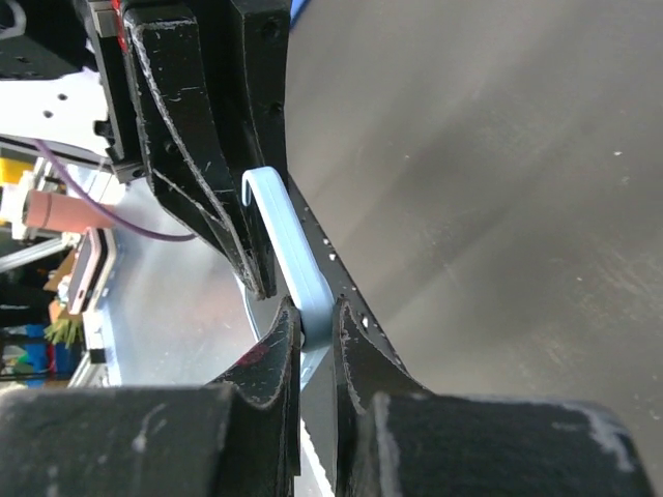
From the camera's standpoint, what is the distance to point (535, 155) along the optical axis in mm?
255

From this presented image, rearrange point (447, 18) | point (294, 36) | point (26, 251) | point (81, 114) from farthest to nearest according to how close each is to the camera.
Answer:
point (26, 251) > point (294, 36) > point (81, 114) > point (447, 18)

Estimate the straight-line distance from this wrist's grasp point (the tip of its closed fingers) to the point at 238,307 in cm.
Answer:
31.9

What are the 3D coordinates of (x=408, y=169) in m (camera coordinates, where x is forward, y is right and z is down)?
(0.321, 0.061, -0.065)

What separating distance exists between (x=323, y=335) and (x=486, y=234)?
7.85 inches

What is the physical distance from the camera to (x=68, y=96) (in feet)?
1.154

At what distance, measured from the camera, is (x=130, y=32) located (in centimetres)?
13.5

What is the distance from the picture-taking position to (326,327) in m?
0.112

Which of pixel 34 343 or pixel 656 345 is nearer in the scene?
pixel 656 345

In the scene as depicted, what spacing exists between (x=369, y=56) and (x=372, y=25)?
0.030m

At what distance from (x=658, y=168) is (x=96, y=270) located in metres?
0.740

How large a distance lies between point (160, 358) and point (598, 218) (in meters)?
0.539

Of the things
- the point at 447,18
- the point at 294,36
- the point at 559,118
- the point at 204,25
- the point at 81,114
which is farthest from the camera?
the point at 294,36

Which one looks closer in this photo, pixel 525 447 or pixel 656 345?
pixel 525 447

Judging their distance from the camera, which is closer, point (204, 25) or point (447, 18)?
point (204, 25)

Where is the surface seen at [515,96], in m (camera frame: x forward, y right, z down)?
(0.268, 0.122, -0.103)

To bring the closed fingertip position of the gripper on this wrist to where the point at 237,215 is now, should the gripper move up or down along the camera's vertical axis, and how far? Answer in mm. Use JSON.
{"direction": "up", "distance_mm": 36}

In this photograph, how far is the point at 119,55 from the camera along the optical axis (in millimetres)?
157

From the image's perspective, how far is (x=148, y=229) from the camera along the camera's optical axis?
64.9 centimetres

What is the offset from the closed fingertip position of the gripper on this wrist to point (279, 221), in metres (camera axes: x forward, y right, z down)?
(-0.001, -0.015, -0.031)

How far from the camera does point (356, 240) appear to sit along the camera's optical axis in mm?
349

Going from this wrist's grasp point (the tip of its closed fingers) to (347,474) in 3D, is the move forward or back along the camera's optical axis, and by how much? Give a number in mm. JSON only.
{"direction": "back", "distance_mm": 92}

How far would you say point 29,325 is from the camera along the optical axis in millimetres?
2471

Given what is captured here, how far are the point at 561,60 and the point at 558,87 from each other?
0.017 metres

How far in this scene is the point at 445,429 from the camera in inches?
1.29

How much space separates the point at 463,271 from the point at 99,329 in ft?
2.308

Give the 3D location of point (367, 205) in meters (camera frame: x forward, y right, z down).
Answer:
(0.346, 0.031, -0.040)
